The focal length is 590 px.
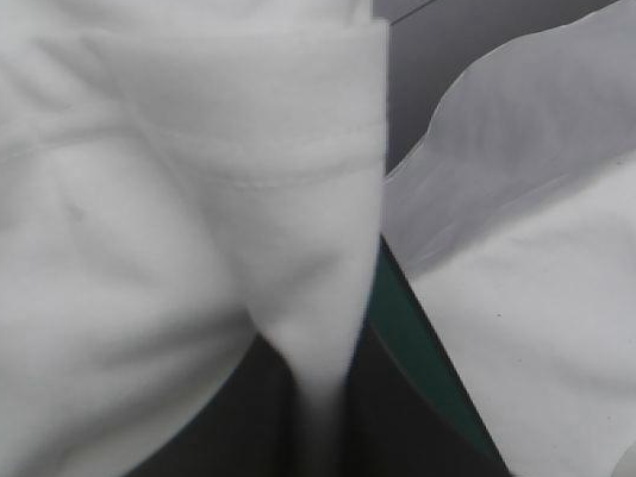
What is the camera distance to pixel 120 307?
0.468 ft

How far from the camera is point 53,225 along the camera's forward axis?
0.15 meters

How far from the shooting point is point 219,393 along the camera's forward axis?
0.09 metres

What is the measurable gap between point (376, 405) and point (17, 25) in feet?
0.42

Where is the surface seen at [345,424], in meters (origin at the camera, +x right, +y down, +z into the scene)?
(0.005, 0.031, 0.100)

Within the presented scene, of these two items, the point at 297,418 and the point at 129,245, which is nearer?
the point at 297,418

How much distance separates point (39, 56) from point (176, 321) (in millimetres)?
74

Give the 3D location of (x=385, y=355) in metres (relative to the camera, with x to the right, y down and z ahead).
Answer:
(0.012, 0.020, 0.102)

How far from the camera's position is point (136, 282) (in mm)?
141

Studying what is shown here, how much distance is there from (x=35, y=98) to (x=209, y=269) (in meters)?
0.06

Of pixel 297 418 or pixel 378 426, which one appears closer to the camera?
pixel 378 426

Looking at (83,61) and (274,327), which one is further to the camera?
(83,61)

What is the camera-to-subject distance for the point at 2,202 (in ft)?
0.49

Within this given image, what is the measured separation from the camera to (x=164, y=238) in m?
0.14

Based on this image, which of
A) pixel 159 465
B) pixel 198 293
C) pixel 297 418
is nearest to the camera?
pixel 159 465

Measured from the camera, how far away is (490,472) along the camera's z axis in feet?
0.23

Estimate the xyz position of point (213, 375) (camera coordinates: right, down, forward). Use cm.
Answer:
(-2.5, 3.3, 14.3)

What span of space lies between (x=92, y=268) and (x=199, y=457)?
0.09 meters

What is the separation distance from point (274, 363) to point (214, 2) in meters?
0.08

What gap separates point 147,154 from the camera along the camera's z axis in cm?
14.2

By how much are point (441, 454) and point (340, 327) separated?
0.04 meters

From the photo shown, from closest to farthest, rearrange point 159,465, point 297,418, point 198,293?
point 159,465
point 297,418
point 198,293

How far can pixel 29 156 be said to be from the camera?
0.15m
